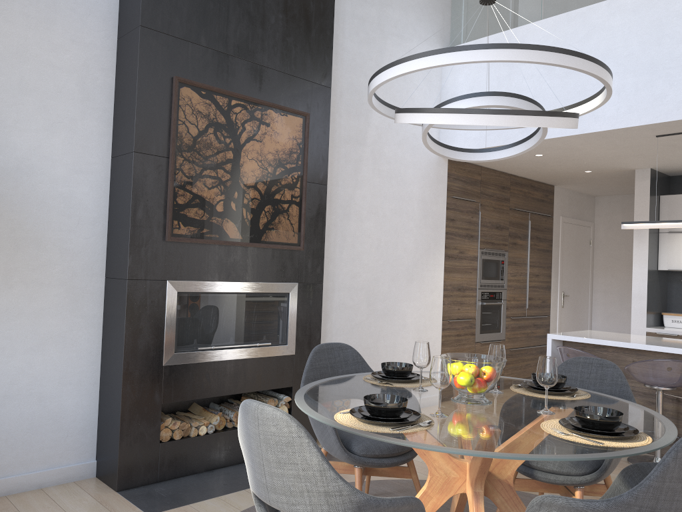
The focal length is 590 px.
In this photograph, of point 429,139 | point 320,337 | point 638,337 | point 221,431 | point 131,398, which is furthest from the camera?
point 638,337

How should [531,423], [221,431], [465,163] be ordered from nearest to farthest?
[531,423], [221,431], [465,163]

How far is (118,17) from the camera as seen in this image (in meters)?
3.65

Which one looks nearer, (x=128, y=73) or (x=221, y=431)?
(x=128, y=73)

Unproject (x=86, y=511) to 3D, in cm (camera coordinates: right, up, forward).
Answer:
(-132, -133, 307)

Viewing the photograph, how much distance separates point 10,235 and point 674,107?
449cm

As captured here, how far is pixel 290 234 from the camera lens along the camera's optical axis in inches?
164

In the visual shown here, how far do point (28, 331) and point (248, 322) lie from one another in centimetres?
130

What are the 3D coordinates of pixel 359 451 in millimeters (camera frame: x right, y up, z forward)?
(91, -932, 2826)

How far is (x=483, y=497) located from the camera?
2.30 meters

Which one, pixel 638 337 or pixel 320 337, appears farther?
pixel 638 337

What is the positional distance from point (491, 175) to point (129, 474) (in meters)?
4.76

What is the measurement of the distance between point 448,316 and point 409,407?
147 inches

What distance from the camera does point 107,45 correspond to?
11.8ft

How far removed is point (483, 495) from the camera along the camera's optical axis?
2.31m

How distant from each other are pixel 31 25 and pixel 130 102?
65cm

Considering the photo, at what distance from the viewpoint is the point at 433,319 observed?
583 centimetres

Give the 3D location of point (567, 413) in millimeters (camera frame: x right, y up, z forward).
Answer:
(899, -624, 2341)

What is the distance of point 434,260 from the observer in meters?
5.84

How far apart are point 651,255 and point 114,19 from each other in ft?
18.0

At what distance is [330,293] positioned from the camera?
16.0 ft

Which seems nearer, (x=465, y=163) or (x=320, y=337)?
(x=320, y=337)

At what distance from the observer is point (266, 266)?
159 inches
